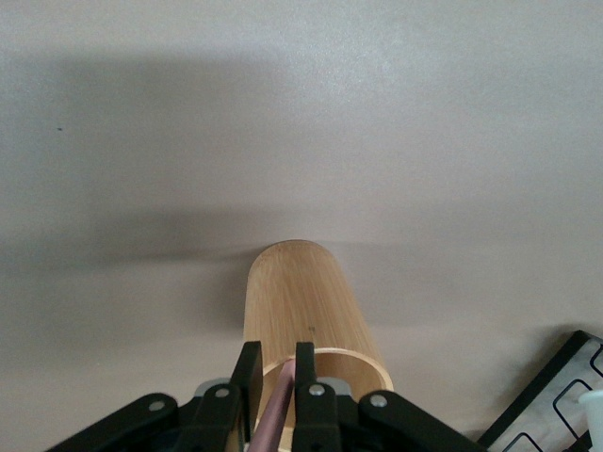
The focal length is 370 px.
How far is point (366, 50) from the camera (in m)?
0.244
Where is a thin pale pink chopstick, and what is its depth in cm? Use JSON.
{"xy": [267, 437], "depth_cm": 11.4}
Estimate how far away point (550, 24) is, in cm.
25.0
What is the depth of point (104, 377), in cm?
32.4
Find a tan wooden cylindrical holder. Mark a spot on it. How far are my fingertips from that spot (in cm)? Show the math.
Where the fingertips would meet: at (279, 360), depth ≈ 16.4 cm
Tan wooden cylindrical holder: at (300, 300), depth ≈ 21.8 cm
Forward = object depth − fingertip depth = 21.8 − 16.4 = 5.4 cm
Right of the fingertips ≈ 0.9 cm
Down from the fingertips ≈ -1.6 cm
Straight-line distance = √(forward² + right² + down²) = √(5.4² + 0.9² + (-1.6)²) = 5.7 cm
